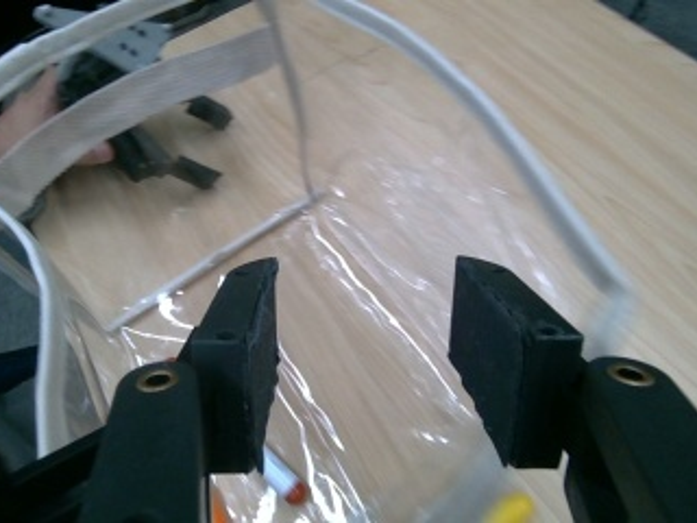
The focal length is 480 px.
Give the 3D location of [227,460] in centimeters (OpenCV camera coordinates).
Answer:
(-2.0, 3.2, 7.5)

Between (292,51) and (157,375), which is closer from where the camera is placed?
(157,375)

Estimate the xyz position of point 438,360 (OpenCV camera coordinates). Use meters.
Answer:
(0.063, 0.070, 0.337)

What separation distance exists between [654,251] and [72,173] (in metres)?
0.501

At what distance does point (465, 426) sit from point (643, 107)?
1.095ft

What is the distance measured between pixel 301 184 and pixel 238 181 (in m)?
0.057

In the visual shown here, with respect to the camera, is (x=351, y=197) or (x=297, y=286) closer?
(x=297, y=286)

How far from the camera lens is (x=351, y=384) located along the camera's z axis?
33.0 centimetres

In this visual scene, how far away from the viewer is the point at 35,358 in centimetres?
47.0

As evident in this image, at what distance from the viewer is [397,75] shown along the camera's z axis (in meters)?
0.472

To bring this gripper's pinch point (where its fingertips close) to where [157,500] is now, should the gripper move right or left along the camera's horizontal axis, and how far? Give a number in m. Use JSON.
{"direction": "left", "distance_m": 0.023}

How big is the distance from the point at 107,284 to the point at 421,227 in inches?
10.20

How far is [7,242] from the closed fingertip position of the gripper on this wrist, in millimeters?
210

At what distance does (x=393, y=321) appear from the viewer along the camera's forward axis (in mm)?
351

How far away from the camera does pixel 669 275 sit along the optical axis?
35.9 centimetres

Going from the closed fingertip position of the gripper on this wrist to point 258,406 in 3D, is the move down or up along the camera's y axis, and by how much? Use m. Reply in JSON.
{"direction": "down", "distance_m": 0.018}

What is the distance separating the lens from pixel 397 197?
0.403 metres

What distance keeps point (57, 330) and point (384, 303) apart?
246 millimetres

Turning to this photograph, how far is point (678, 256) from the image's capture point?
0.367 metres

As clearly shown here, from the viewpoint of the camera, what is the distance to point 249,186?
1.367 ft

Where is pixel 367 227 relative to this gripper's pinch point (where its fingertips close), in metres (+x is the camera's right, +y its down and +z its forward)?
(0.011, -0.034, 0.278)

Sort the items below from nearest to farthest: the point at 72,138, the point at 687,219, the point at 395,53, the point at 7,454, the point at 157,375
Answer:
1. the point at 157,375
2. the point at 72,138
3. the point at 7,454
4. the point at 687,219
5. the point at 395,53

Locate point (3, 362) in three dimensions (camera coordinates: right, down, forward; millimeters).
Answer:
(-332, 97, 436)

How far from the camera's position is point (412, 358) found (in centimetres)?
33.8

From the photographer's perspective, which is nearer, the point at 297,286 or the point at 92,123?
the point at 92,123

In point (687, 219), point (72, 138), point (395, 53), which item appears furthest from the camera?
point (395, 53)

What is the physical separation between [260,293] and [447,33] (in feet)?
1.611
